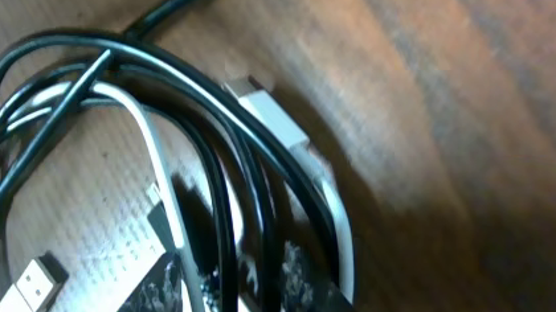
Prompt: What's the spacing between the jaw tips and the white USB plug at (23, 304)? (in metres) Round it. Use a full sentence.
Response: The white USB plug at (23, 304) sits 0.08 metres from the gripper's fingertips.

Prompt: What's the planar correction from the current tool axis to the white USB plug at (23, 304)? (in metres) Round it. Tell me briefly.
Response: The gripper should go 0.06 metres left and 0.04 metres down.

